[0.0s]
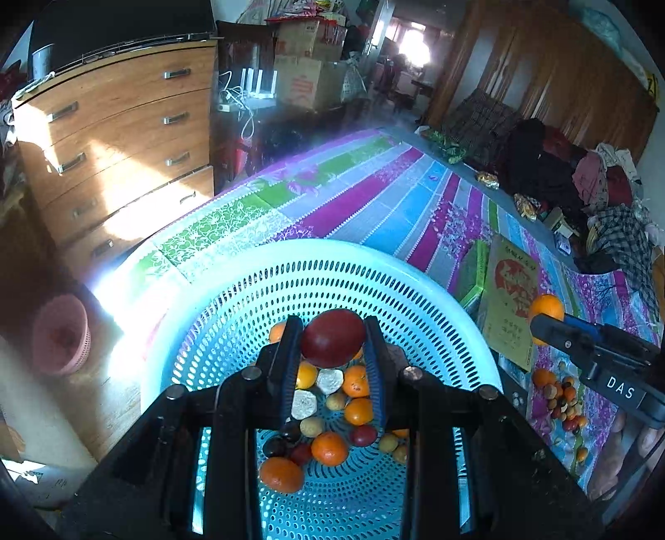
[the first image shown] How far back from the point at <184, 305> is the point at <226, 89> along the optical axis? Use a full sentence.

Taking the point at <184, 305> as the reference, the point at <226, 89> is farther away by 70.4 centimetres.

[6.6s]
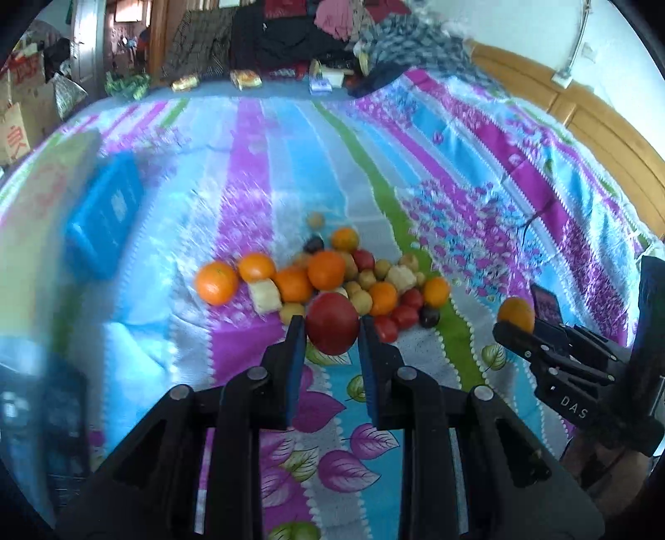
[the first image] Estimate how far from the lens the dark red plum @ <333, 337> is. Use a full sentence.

Seen from the camera, the dark red plum @ <333, 337> lies at a depth of 10.8 centimetres.

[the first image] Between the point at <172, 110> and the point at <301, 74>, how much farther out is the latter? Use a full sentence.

The range offset of the point at <301, 74> beyond the point at <172, 110> is 48.7 centimetres.

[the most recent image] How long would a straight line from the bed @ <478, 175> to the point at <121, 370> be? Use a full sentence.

From the bed @ <478, 175> to the point at <121, 370> it is 74.1 centimetres.

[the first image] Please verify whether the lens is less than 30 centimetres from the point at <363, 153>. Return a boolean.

false

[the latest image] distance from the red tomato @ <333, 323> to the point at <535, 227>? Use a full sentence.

The distance of the red tomato @ <333, 323> from the point at <535, 227> is about 56.3 centimetres.

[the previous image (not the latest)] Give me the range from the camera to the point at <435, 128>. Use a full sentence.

The point at <435, 128> lies at roughly 171.4 centimetres from the camera.

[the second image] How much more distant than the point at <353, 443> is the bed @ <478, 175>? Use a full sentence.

Subtracting the depth of the point at <353, 443> from that of the bed @ <478, 175> gives 35.1 centimetres.

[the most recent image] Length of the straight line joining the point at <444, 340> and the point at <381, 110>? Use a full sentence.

The point at <381, 110> lies at a distance from the point at <444, 340> of about 81.1 centimetres.

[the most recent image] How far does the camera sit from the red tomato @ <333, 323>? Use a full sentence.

As far as I can tell, the red tomato @ <333, 323> is 11.0 centimetres from the camera.

